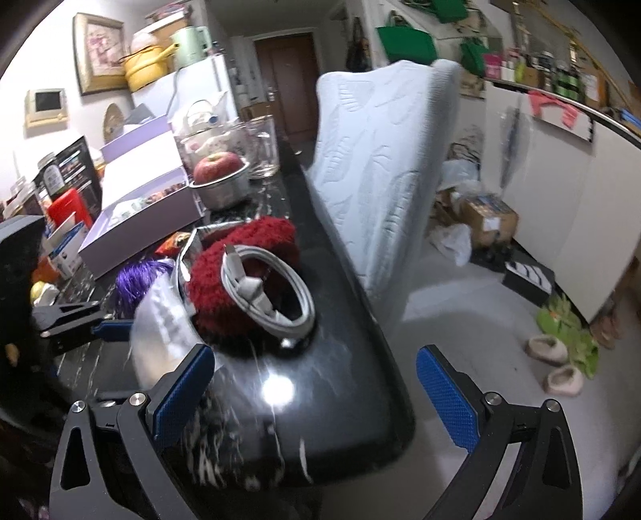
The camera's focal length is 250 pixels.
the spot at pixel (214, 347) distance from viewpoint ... 0.173 meters
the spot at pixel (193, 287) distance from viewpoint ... 0.152 meters
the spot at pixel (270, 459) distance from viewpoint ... 0.109 meters
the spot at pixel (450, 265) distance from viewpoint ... 1.186 meters
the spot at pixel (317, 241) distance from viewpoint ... 0.256 meters
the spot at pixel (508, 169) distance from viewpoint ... 1.019 meters
